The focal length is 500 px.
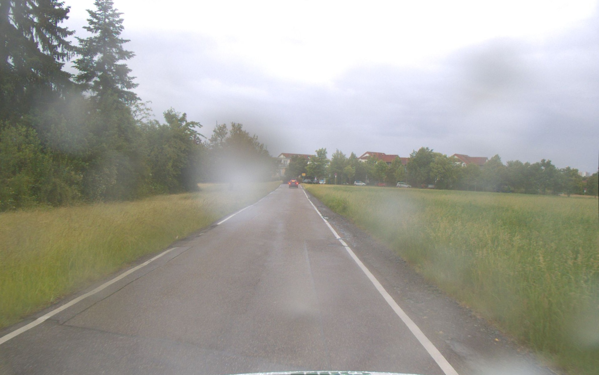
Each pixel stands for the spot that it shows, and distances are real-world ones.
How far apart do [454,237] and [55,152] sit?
2357 centimetres

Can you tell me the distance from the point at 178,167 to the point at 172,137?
3.09 meters

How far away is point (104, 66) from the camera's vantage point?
35334 millimetres

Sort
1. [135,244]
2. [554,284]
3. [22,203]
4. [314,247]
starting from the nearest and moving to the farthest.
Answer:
[554,284] → [135,244] → [314,247] → [22,203]

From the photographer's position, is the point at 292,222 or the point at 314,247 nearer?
the point at 314,247

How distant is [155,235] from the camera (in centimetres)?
1302

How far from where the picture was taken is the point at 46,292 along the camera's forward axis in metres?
7.19

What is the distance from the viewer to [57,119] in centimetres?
2896

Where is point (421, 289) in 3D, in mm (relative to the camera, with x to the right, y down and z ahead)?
(1846, 1574, 7952)

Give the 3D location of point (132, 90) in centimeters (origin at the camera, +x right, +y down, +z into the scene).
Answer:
(-1260, -656, 3692)

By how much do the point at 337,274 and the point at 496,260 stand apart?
104 inches

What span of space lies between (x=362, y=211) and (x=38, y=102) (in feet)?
73.4

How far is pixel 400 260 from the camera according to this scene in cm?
1075

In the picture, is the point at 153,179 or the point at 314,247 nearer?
the point at 314,247

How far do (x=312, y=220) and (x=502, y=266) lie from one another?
1433 centimetres

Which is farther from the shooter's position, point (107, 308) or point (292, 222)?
point (292, 222)

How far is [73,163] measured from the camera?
94.2 ft

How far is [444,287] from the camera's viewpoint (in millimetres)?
7851

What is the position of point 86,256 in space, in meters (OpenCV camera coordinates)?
(-3.98, 1.26, 9.20)

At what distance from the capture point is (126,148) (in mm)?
34012

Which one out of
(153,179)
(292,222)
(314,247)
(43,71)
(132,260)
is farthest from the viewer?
(153,179)

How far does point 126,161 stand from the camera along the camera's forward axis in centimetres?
3399

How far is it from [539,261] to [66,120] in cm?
3185
